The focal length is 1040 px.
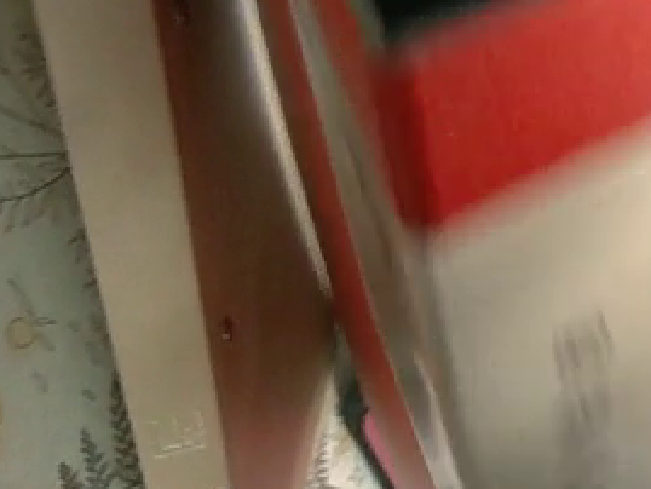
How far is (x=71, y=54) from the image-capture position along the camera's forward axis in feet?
0.71

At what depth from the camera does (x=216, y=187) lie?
254 mm

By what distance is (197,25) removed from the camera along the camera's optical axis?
23.4 centimetres

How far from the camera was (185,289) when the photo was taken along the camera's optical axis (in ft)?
0.81

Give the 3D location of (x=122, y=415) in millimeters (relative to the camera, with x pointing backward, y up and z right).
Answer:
(-323, -51, -58)

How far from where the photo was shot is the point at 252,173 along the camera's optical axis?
0.929 ft

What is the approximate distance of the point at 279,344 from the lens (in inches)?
13.02

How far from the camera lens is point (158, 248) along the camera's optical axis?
0.789 ft

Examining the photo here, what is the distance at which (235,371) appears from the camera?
0.28 m

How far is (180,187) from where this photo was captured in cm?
23.3
